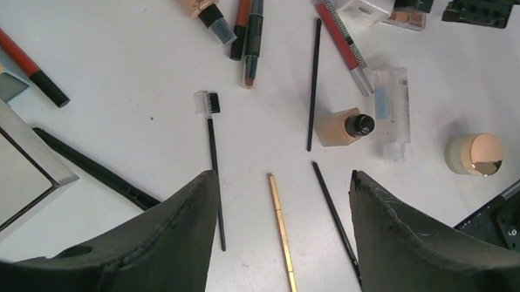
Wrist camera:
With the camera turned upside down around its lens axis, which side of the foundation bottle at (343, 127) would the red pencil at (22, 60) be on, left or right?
Right
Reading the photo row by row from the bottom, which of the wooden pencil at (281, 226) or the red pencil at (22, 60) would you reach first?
The wooden pencil
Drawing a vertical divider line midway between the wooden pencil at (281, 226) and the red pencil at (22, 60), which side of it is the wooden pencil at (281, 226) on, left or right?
Right
